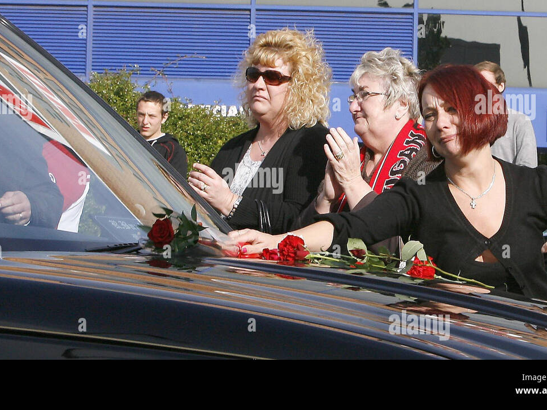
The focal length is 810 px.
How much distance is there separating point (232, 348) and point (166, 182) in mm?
1281

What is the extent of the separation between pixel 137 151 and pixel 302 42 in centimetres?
217

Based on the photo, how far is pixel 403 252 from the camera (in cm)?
279

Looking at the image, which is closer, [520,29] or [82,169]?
[82,169]

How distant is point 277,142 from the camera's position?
4.31m

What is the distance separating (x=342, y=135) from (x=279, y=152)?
55 centimetres

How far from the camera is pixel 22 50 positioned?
2.35 meters

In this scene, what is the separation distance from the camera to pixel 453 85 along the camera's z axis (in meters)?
3.29

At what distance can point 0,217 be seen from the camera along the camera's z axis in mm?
1764

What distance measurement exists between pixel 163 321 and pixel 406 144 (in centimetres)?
285

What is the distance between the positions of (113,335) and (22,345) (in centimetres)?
14

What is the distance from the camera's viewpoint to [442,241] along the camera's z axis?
10.6 ft

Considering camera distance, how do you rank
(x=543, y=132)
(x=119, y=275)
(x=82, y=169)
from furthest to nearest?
1. (x=543, y=132)
2. (x=82, y=169)
3. (x=119, y=275)

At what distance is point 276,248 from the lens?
2724mm

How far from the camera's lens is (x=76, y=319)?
129 cm

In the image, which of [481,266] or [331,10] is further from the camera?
[331,10]

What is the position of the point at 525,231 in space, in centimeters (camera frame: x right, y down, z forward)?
(98, 10, 319)

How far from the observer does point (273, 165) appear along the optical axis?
4204mm

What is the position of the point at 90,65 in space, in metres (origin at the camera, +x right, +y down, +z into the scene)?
(-3.46, -2.65, 15.33)

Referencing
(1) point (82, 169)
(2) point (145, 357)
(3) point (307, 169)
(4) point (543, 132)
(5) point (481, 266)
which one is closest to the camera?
(2) point (145, 357)

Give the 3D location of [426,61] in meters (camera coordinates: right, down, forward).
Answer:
(2.91, -2.74, 15.60)

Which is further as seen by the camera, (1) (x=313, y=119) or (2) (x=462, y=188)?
(1) (x=313, y=119)
